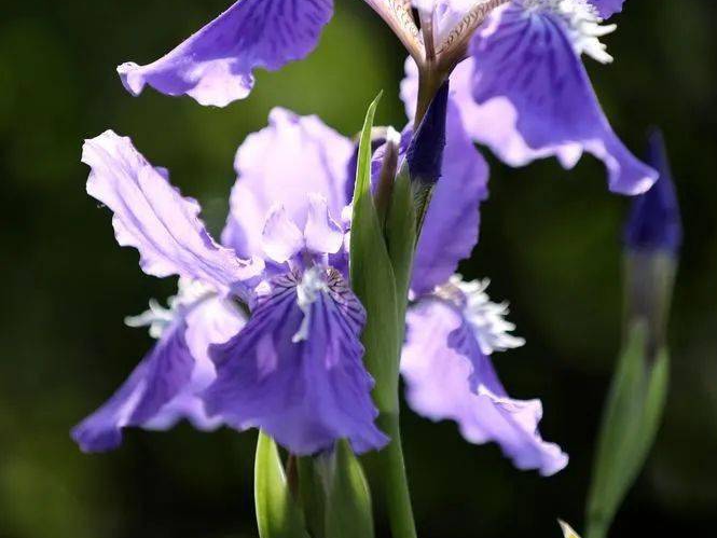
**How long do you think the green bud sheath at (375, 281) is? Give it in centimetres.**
Roughly 5.1 centimetres

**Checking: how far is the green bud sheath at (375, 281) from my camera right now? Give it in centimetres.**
Roughly 35.9 centimetres

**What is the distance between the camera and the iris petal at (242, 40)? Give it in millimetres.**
Roughly 377 millimetres

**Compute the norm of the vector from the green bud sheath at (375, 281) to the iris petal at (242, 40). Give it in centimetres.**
Roughly 4.9 centimetres

